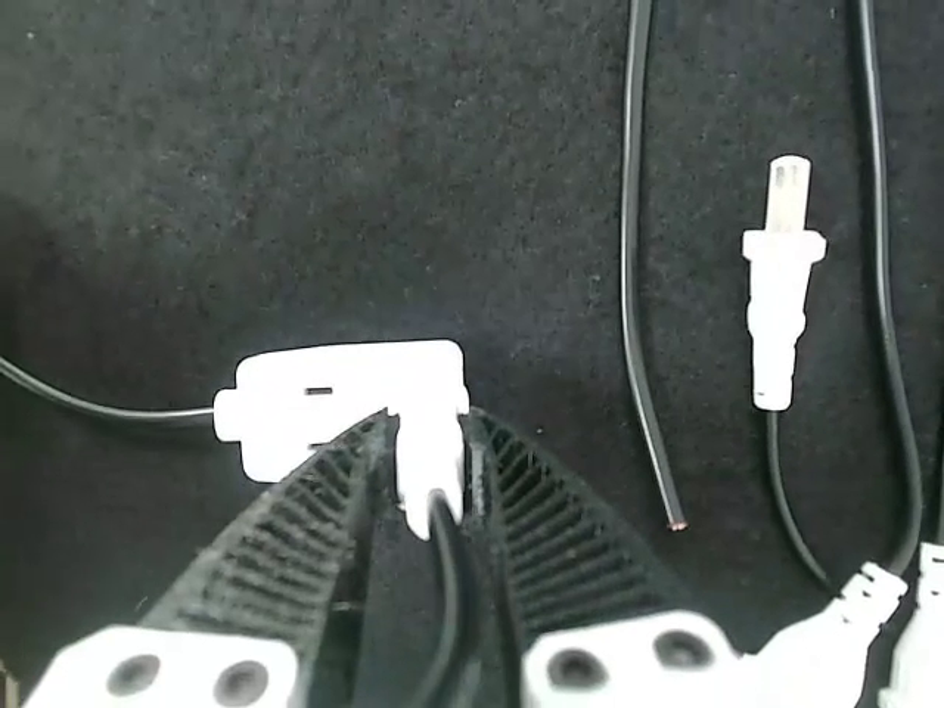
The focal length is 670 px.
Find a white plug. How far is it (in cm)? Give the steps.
Location: (782, 251)
Endpoints: (783, 157), (783, 409)
Size in the image = 409 - 157 = 252 px
Physical size ~ 5.5 cm
Depth = focal length * physical size / size in the image = 670 * 5.5 / 252 = 14.6 cm
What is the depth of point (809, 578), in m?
0.16
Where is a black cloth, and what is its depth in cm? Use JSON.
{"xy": [238, 177], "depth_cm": 15.6}
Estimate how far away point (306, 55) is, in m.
0.15
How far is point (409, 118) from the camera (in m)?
0.15
